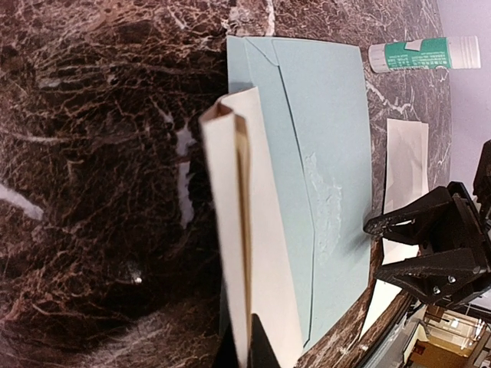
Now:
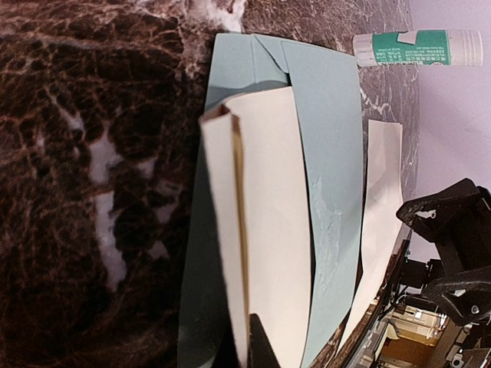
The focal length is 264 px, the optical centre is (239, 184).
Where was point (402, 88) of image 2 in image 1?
[427, 89]
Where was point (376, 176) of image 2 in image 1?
[397, 173]
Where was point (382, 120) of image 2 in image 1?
[403, 119]
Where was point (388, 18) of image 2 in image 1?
[410, 23]
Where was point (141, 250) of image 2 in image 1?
[204, 201]
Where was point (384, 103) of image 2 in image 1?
[405, 104]
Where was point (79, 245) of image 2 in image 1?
[166, 194]
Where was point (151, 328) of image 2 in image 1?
[205, 262]
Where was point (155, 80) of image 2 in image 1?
[215, 93]
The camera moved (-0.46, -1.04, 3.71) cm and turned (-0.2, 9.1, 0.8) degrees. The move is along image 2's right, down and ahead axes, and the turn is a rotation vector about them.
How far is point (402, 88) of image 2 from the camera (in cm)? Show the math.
Same point in image 1: (427, 89)
Lens distortion: too large to triangulate
Estimated depth: about 30.6 cm
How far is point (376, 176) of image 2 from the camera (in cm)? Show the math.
Same point in image 1: (397, 173)
Lens distortion: too large to triangulate
Estimated depth: about 21.6 cm
